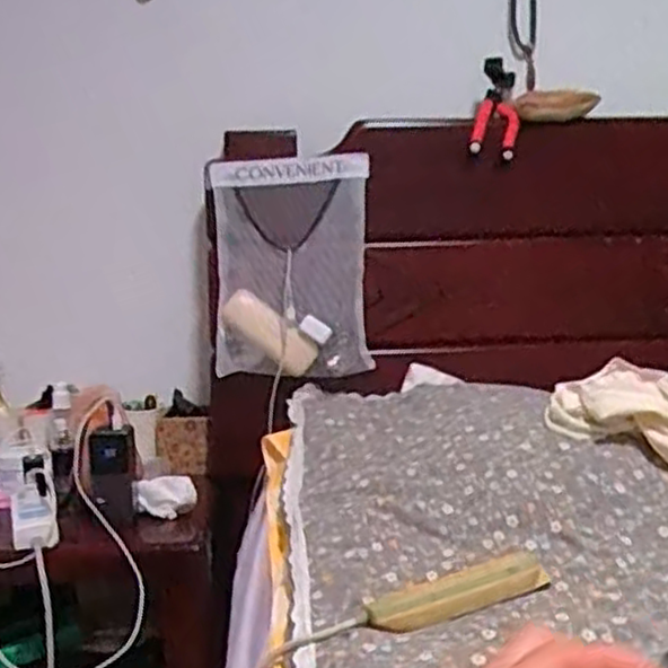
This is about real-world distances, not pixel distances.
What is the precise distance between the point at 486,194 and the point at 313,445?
52.7 centimetres

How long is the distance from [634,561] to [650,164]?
801 mm

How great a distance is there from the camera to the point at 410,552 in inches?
34.62

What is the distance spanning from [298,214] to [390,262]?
6.87 inches

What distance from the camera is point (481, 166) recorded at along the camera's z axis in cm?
136.6

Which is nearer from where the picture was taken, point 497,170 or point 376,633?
point 376,633

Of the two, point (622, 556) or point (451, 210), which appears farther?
point (451, 210)

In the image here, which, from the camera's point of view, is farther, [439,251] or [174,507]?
[439,251]

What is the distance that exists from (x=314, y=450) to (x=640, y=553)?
1.580 feet

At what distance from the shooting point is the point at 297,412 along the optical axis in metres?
1.292

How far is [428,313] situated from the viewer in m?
1.360

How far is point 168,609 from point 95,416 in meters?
0.424

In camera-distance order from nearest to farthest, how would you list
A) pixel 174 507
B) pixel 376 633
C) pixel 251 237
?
pixel 376 633, pixel 174 507, pixel 251 237

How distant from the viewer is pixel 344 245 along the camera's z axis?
1.355m

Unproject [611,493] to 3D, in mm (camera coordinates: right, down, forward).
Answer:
(314, 181, 916)

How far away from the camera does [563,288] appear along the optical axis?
136.6cm

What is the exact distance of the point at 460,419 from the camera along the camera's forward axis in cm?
110.6

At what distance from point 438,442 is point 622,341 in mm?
458

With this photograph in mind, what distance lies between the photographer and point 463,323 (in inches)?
53.83

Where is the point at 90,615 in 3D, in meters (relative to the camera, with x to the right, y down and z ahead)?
(-0.362, 0.419, 1.199)

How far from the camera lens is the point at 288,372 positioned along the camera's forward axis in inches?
51.70

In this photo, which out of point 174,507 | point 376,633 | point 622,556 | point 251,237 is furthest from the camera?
point 251,237

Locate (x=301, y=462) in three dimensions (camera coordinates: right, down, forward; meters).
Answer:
(-0.046, 0.183, 1.156)
